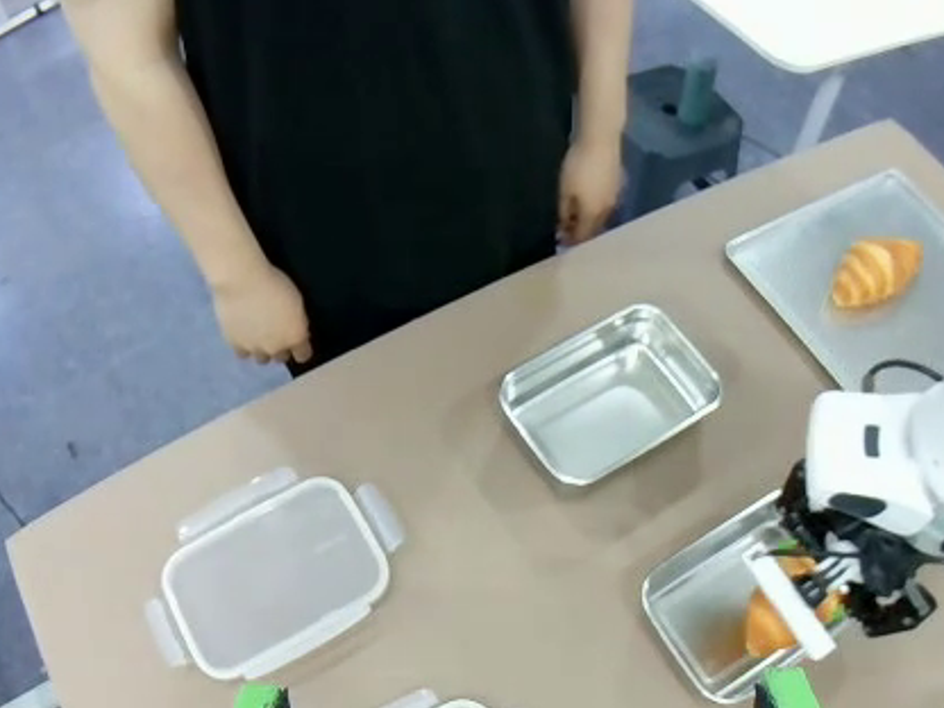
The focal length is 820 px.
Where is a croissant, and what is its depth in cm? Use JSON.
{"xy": [874, 275], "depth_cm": 81.6}
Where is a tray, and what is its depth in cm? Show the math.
Location: (627, 384)
Opposite edges: (527, 443), (690, 344)
Size in the image = √((690 - 527)² + (443 - 344)²) = 191 px
True size ≈ 17.9 cm
Distance from the camera = focal length × true size / size in the image = 820 × 17.9 / 191 = 76.8 cm
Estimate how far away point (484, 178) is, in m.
0.740
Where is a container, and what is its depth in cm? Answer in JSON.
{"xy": [280, 566], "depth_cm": 69.3}
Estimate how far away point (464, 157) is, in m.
0.711
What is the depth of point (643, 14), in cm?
239.3
